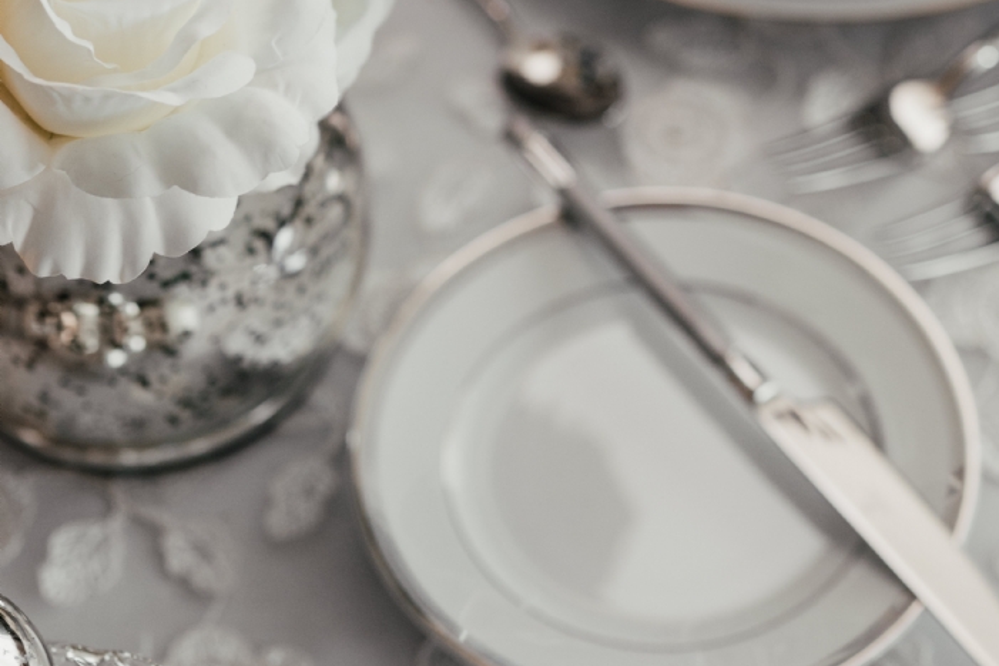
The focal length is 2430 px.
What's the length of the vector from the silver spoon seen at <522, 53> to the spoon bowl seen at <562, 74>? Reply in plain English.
The spoon bowl seen at <562, 74> lies at a distance from the silver spoon seen at <522, 53> of about 1.6 cm.
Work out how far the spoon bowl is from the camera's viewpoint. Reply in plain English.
The camera sees the spoon bowl at a depth of 74.6 cm.
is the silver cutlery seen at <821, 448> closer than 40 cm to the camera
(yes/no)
no
